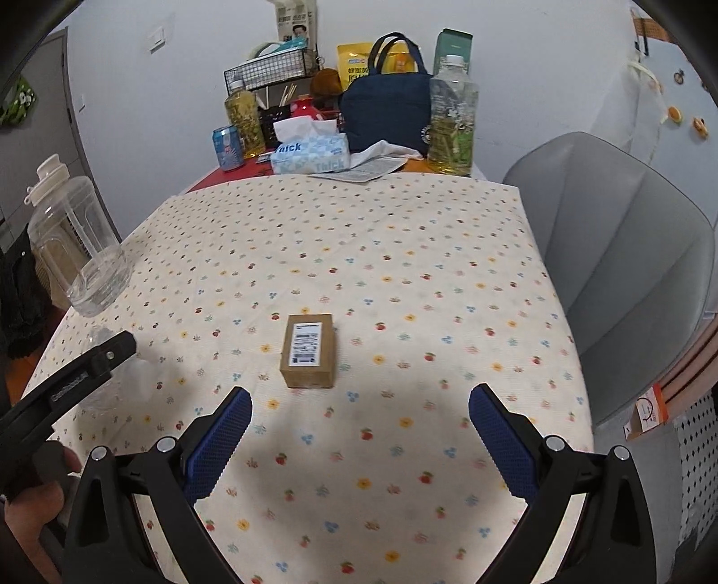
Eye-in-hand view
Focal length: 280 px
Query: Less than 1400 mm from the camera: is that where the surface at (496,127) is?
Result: yes
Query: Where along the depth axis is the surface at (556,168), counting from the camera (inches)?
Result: approx. 15.0 in
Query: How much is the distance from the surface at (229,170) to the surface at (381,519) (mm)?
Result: approx. 711 mm
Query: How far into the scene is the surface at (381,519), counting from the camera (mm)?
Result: approx. 122 mm
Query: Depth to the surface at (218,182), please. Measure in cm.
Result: approx. 51.5 cm
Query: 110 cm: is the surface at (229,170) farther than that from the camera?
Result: no
